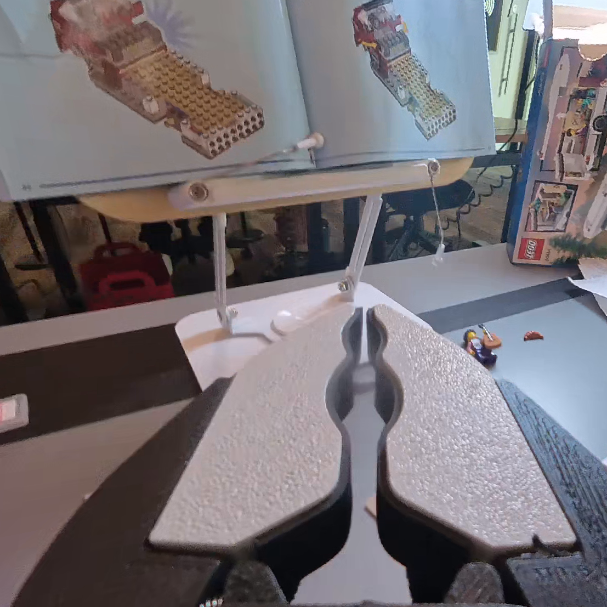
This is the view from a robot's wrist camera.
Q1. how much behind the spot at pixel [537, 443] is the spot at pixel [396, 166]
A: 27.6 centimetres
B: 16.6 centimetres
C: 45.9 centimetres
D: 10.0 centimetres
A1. A

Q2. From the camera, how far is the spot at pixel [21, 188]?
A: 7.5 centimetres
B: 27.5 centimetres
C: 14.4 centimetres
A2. B

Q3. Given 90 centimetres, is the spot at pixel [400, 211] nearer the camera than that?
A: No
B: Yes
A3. A

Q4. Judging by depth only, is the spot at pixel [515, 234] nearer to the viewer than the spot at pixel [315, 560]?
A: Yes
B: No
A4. B

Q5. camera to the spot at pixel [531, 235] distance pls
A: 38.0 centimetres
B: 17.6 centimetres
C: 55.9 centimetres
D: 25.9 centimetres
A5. C

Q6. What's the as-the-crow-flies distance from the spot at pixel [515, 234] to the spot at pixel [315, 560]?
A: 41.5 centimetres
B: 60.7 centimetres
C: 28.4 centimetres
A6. B

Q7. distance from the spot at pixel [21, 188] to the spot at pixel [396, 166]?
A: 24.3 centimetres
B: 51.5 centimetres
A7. A

